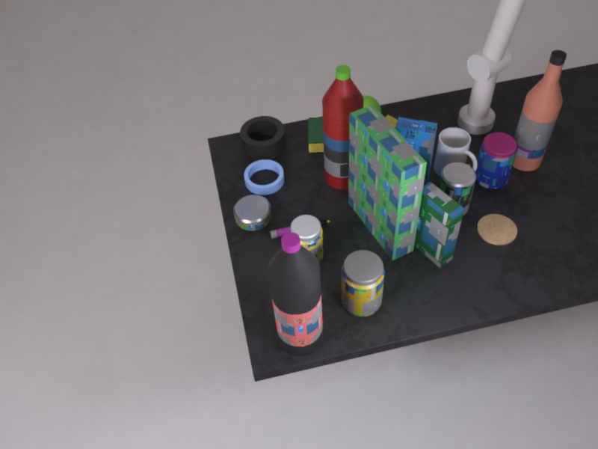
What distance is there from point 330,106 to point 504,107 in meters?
0.579

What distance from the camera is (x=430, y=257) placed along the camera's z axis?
129.8 centimetres

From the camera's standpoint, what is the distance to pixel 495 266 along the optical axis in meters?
1.283

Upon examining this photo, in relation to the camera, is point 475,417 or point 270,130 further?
point 475,417

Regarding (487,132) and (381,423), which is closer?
(487,132)

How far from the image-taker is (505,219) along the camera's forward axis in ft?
4.444

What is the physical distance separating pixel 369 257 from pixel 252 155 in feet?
1.617

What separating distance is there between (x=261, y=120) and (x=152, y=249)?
0.849m

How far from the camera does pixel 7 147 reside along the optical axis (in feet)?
8.433

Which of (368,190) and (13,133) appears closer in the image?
(368,190)

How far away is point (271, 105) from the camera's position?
104.35 inches

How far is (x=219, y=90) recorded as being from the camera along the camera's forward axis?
8.974 ft

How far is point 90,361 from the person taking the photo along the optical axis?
6.284ft

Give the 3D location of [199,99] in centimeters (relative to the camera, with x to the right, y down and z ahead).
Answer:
(-44.4, -55.7, 270.6)

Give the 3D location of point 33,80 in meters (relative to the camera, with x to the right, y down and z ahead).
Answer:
(-1.249, -0.676, 2.859)

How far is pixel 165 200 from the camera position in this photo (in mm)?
2332

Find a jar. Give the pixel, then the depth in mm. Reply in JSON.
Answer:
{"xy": [495, 160], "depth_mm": 1345}

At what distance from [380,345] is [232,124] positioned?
1.614m

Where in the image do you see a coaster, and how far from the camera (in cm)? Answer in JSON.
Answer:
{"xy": [497, 229], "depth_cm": 133.9}
